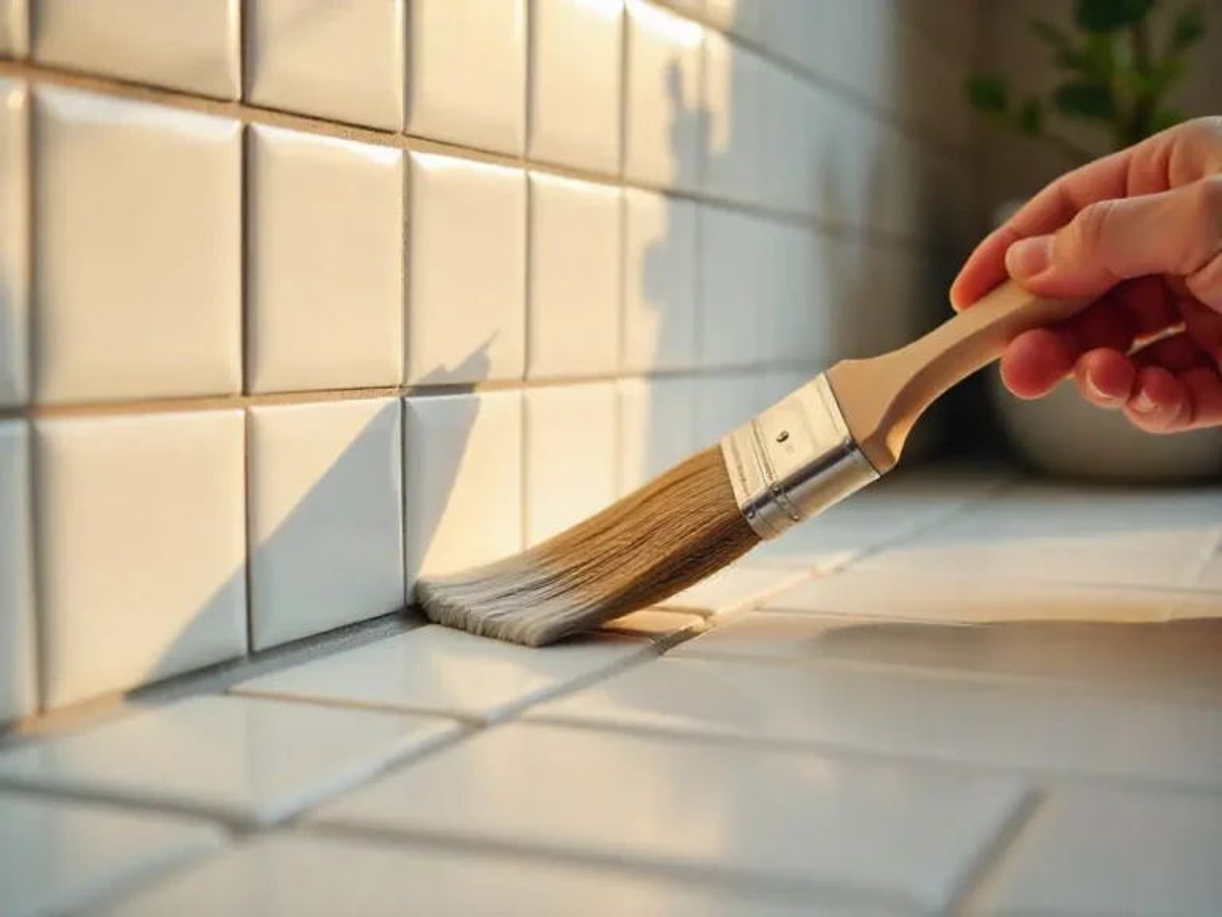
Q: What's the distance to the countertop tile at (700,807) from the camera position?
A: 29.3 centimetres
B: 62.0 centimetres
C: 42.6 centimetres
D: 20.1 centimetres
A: C: 42.6 centimetres
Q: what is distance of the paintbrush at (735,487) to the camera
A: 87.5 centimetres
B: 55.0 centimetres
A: B: 55.0 centimetres
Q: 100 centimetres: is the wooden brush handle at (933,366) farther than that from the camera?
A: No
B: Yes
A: A: No
